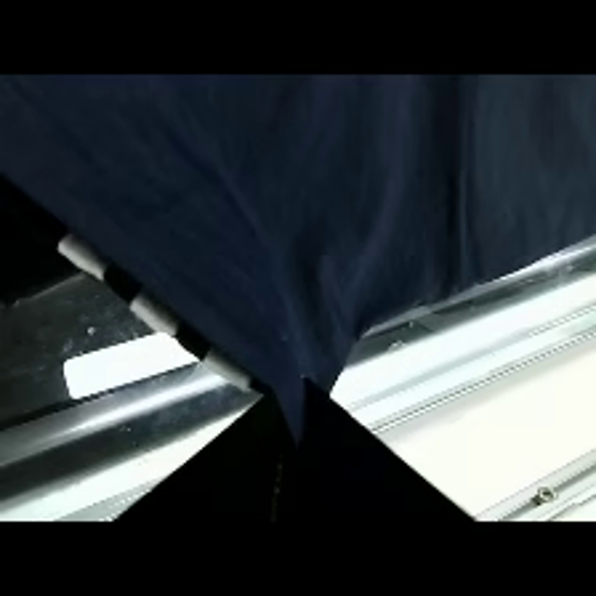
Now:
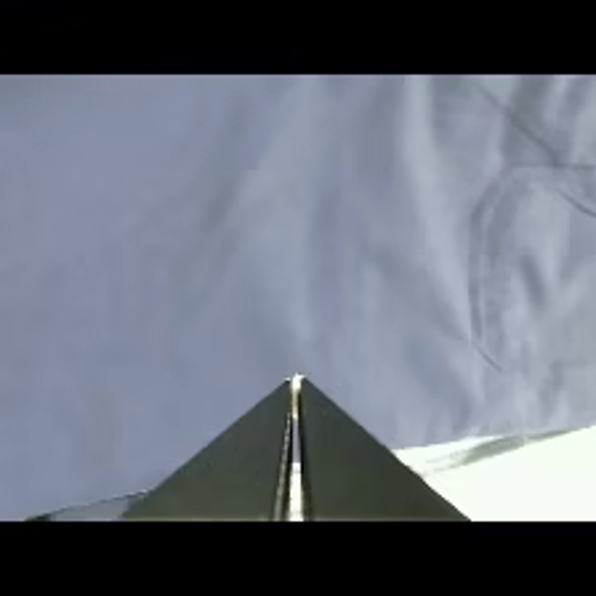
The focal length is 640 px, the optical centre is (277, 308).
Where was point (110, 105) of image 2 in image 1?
out of view
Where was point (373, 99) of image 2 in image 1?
out of view
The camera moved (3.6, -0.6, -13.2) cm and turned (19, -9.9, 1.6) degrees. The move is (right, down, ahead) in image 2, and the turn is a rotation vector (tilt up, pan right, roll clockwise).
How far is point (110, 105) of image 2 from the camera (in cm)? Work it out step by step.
Same point in image 1: out of view, so can't triangulate
Estimated depth ≈ 28.7 cm
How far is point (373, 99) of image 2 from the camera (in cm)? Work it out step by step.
Same point in image 1: out of view, so can't triangulate
Estimated depth ≈ 32.7 cm
